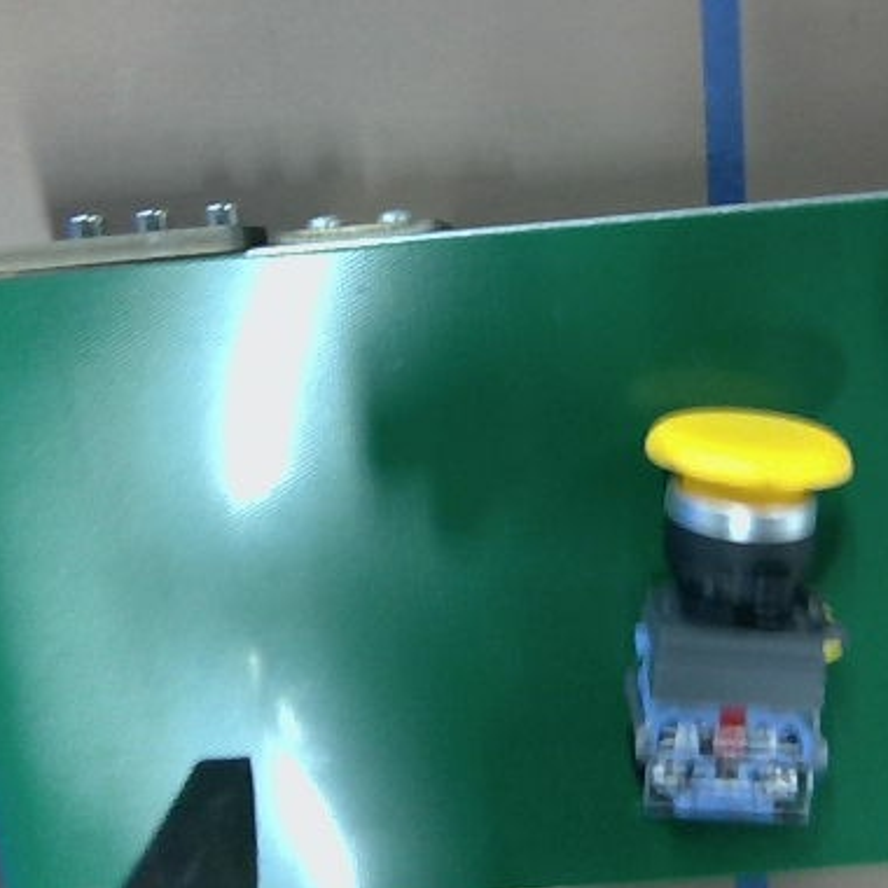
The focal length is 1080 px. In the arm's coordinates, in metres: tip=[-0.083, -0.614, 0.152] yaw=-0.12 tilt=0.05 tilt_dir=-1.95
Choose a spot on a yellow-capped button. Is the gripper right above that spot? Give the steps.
Yellow-capped button: at (730, 454)
Spot straight below the gripper: (571, 593)
Gap right in the picture ~ 0.031 m
Gap up in the picture ~ 0.035 m
Picture right, in the arm's axes = (cos(yaw), sin(yaw)) = (cos(-0.12), sin(-0.12)) = (0.993, -0.120)
Picture up, in the arm's axes = (-sin(yaw), cos(yaw)) = (0.120, 0.993)
Move = gap right * picture right + gap up * picture up = 0.031 * (0.993, -0.120) + 0.035 * (0.120, 0.993) = (0.035, 0.031) m
Target = tip + move = (-0.083, -0.614) + (0.035, 0.031) = (-0.048, -0.583) m
Length of the move = sqrt(0.035**2 + 0.031**2) = 0.047 m
Lined up (within 0.02 m)? 0.047 >= 0.02, so no
